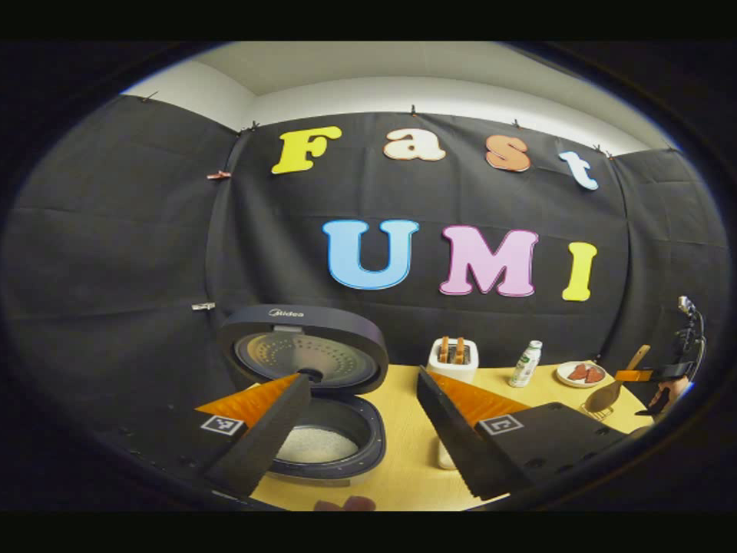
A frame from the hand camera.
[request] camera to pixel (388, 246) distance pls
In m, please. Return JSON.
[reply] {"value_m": 0.850}
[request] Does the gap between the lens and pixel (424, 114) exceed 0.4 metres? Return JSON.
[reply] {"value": true}
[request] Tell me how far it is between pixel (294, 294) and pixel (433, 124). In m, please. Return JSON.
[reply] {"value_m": 0.946}
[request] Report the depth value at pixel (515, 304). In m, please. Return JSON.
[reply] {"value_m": 0.764}
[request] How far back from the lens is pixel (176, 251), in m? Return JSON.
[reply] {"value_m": 0.782}
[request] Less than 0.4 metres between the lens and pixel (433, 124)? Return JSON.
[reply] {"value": false}
